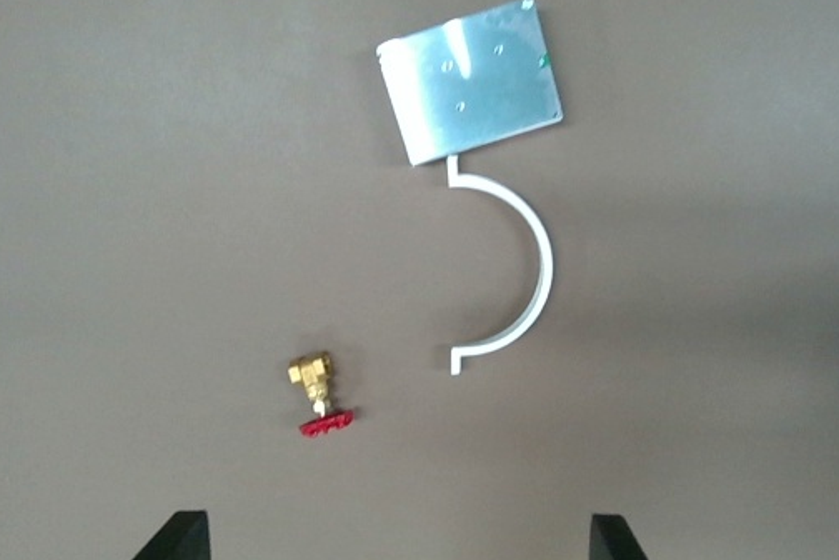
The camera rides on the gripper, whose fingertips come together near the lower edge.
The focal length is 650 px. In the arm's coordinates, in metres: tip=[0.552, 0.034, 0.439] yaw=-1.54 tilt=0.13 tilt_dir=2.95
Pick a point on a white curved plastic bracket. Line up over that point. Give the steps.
White curved plastic bracket: at (491, 344)
Going straight down, the gripper lands at: (441, 271)
Offset right in the image ≈ 0.045 m
Offset up in the image ≈ -0.064 m
Image right, in the arm's axes = (cos(yaw), sin(yaw)) = (cos(-1.54), sin(-1.54)) = (0.031, -1.000)
Image up, in the arm's axes = (-sin(yaw), cos(yaw)) = (1.000, 0.031)
Move = offset right · image right + offset up · image up = 0.045 · (0.031, -1.000) + (-0.064) · (1.000, 0.031) = (-0.063, -0.047) m
New position = tip + move = (0.552, 0.034) + (-0.063, -0.047) = (0.489, -0.013) m
Length of the move = √((-0.063)² + (-0.047)²) = 0.079 m
Lined up before moving (within 0.02 m)? 0.079 ≥ 0.02, so no
